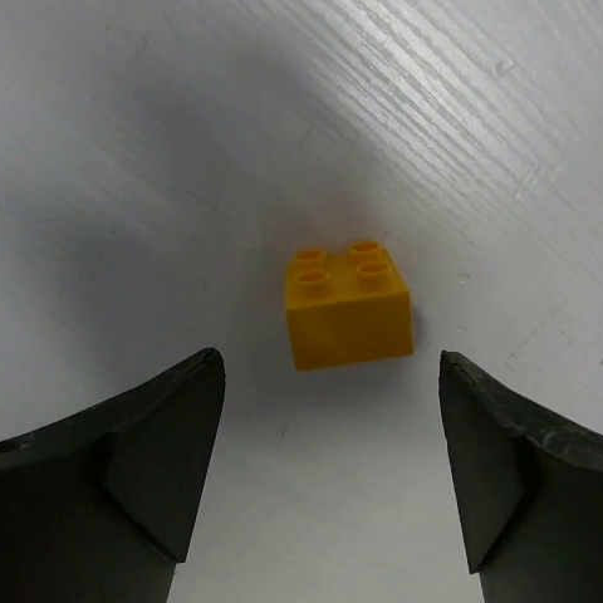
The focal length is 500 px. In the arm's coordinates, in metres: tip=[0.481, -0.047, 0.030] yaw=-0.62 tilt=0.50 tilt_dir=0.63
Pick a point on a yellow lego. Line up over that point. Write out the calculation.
Yellow lego: at (347, 302)
Where the gripper would land: (323, 338)
Gap right in the picture ≈ 0.003 m
Gap up in the picture ≈ 0.027 m
Picture right, in the arm's axes = (cos(yaw), sin(yaw)) = (cos(-0.62), sin(-0.62)) = (0.814, -0.581)
Picture up, in the arm's axes = (-sin(yaw), cos(yaw)) = (0.581, 0.814)
Move = gap right * picture right + gap up * picture up = 0.003 * (0.814, -0.581) + 0.027 * (0.581, 0.814) = (0.018, 0.020) m
New position = tip + move = (0.481, -0.047) + (0.018, 0.020) = (0.499, -0.027) m
Length of the move = sqrt(0.018^2 + 0.020^2) = 0.027 m
Lined up before moving (within 0.02 m)? 0.027 >= 0.02, so no
